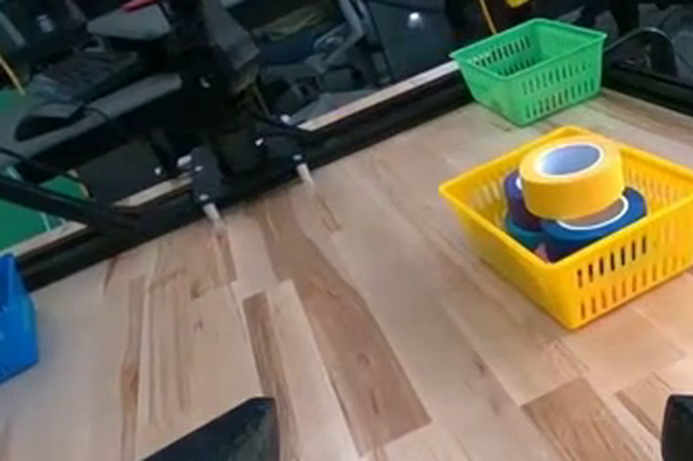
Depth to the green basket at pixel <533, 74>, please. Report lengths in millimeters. 637 mm
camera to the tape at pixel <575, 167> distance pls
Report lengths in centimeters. 41.1 cm
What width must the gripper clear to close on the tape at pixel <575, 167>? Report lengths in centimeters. 5.7 cm
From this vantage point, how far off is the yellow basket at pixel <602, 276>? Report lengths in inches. 14.7 in
